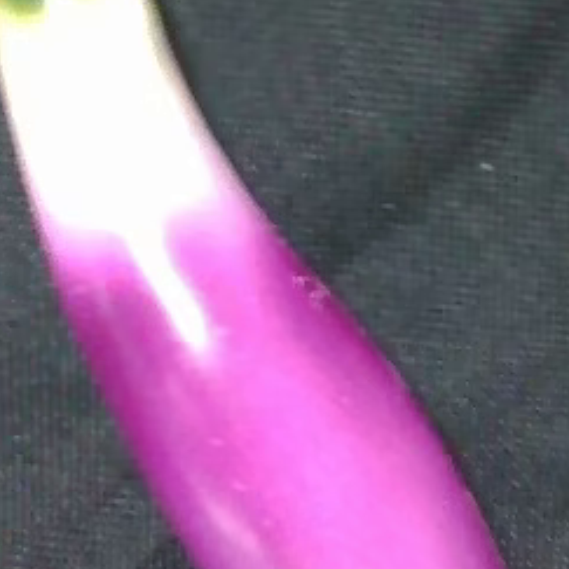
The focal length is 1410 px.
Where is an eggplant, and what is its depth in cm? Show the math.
Position in the image: (242, 413)
Edges: (88, 359), (285, 246)
Size in pixels = √((285 − 88)² + (359 − 246)²) = 227 px
Real size ≈ 3.9 cm
Depth = focal length × real size / size in pixels = 1410 × 3.9 / 227 = 24.2 cm
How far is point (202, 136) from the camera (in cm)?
25.4
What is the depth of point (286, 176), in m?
0.277
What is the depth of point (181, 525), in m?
0.248
